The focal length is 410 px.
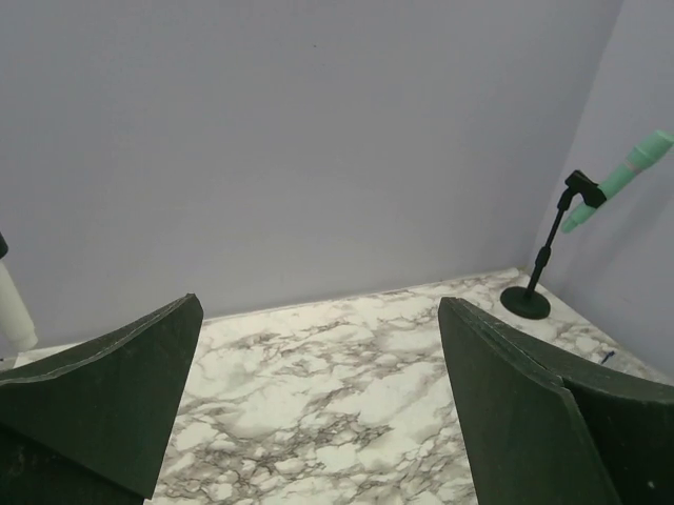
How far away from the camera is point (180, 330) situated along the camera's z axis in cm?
13.2

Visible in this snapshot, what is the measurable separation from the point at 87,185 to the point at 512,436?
2.227 feet

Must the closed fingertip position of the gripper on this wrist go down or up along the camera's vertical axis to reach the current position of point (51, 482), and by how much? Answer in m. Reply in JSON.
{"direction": "down", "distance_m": 0.022}

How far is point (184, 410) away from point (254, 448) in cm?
12.8

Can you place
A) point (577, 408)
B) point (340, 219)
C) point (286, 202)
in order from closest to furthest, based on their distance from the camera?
point (577, 408)
point (286, 202)
point (340, 219)

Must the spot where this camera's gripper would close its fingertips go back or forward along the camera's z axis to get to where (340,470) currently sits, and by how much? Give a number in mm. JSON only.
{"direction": "forward", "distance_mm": 413}

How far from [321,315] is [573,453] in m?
0.792

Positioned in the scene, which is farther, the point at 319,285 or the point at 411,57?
the point at 319,285

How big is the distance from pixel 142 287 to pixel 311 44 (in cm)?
49.6

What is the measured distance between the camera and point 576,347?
829 millimetres

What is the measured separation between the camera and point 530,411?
81 millimetres

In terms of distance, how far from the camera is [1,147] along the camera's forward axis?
54.6 cm

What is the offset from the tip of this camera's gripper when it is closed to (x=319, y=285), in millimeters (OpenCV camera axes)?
(-36, 40, 725)

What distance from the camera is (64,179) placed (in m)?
0.593

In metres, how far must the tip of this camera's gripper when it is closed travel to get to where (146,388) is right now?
0.063

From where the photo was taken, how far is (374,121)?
2.389ft

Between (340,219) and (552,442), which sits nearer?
(552,442)

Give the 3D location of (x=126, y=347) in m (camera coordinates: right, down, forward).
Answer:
(-0.051, 0.022, 0.099)

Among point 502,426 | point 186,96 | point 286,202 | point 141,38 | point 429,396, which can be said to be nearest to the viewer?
point 502,426

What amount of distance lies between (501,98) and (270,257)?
549 millimetres

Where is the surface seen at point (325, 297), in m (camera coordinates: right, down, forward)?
(-0.030, 0.086, 0.898)

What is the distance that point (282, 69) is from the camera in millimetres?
628

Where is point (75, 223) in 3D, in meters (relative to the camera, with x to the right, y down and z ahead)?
(-0.407, -0.053, 0.629)

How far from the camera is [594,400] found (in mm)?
62

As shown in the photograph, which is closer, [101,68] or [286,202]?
[101,68]

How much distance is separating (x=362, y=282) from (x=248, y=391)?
1.178ft

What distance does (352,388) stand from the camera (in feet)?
2.259
